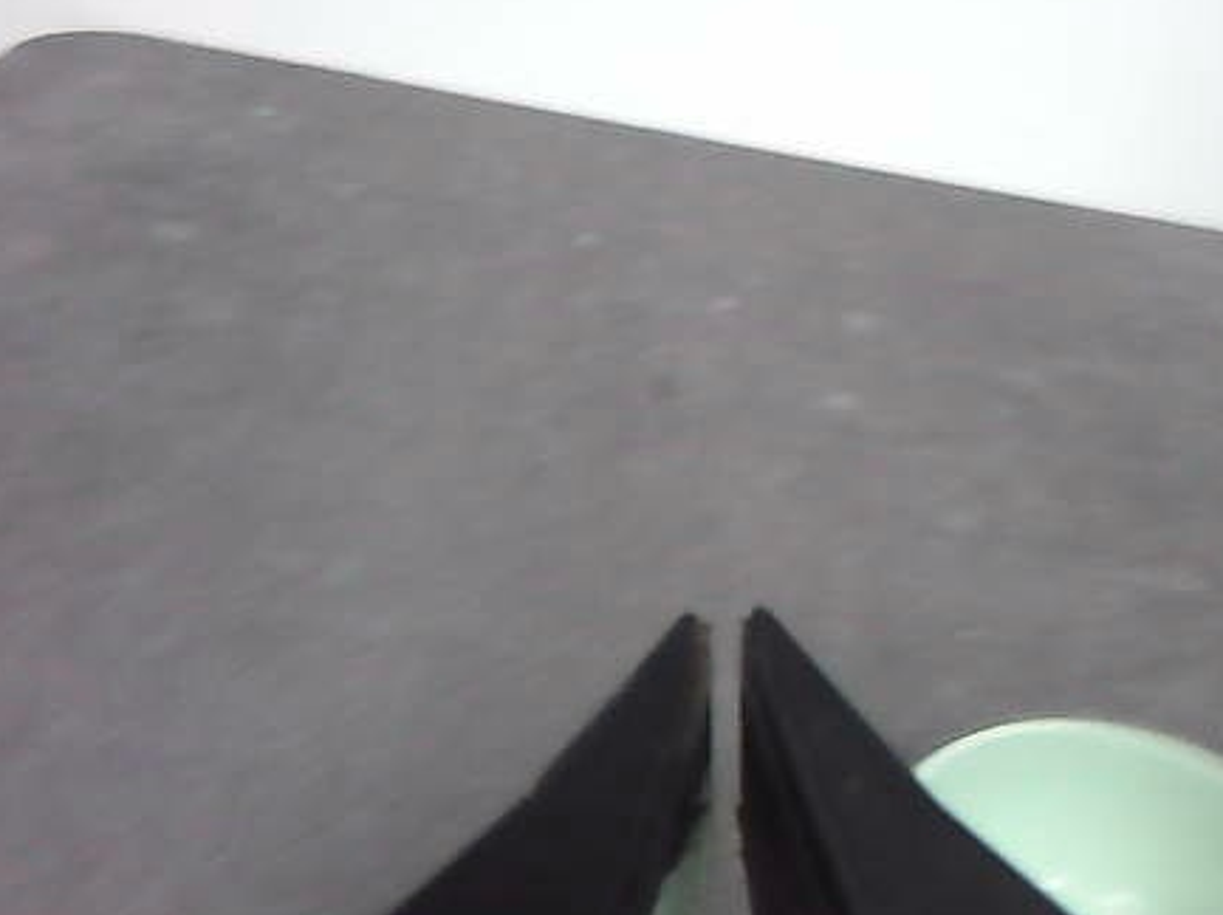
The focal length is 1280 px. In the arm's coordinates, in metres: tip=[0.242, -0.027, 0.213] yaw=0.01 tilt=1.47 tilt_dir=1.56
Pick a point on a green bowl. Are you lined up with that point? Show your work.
Green bowl: at (1187, 879)
Spot straight below the gripper: below the image
Error right in the image ≈ 0.154 m
Error up in the image ≈ 0.140 m
Image right, in the arm's axes = (cos(yaw), sin(yaw)) = (cos(0.01), sin(0.01)) = (1.000, 0.010)
Image up, in the arm's axes = (-sin(yaw), cos(yaw)) = (-0.010, 1.000)
Move = error right × image right + error up × image up = 0.154 × (1.000, 0.010) + 0.140 × (-0.010, 1.000) = (0.153, 0.142) m
Goal = tip + move = (0.242, -0.027) + (0.153, 0.142) = (0.395, 0.115) m
Length of the move = √(0.153² + 0.142²) = 0.209 m
Lined up (within 0.02 m)? 0.209 ≥ 0.02, so no
